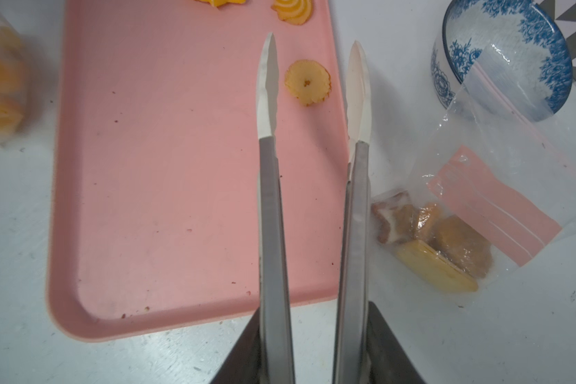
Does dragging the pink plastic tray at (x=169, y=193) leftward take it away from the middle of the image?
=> Yes
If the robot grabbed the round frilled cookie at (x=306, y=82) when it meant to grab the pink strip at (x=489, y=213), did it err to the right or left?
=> Left
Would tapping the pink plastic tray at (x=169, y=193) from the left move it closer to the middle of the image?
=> Yes
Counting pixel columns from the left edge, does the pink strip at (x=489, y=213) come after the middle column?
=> Yes
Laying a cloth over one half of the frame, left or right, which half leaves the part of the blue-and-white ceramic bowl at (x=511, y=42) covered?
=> Right
